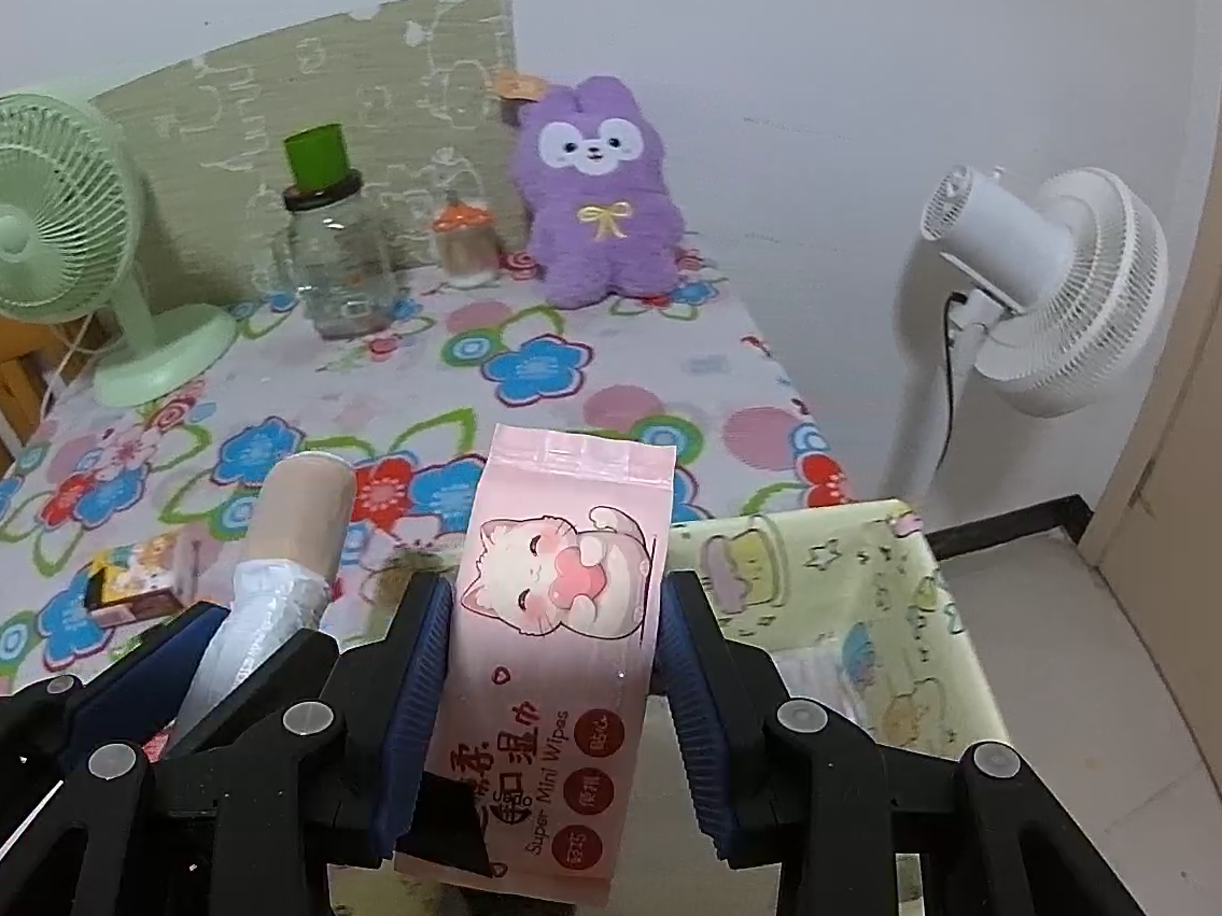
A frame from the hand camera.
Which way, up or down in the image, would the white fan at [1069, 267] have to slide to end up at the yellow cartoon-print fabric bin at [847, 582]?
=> down
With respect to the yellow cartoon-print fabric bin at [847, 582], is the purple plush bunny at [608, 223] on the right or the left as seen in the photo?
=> left
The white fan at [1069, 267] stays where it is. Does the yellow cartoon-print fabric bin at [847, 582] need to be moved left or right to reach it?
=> right
